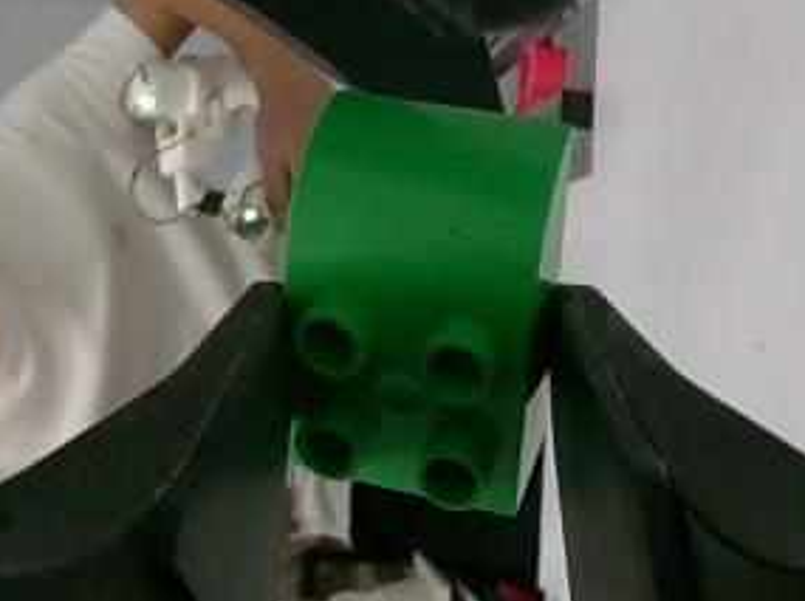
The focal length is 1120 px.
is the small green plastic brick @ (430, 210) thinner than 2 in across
yep
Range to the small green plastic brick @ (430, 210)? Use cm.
12.9 cm
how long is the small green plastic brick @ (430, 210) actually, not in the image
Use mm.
46 mm
